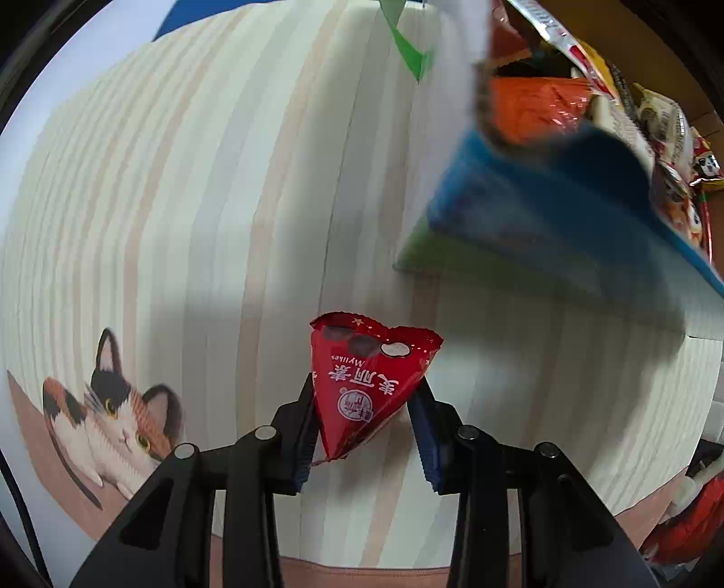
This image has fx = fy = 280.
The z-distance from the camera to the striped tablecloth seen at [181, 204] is 15.5 centimetres.
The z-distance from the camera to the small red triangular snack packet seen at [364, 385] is 9.3 centimetres.
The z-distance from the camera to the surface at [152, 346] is 16.4 centimetres.
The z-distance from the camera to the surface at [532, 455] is 6.7 centimetres.
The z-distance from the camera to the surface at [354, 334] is 10.8 centimetres.
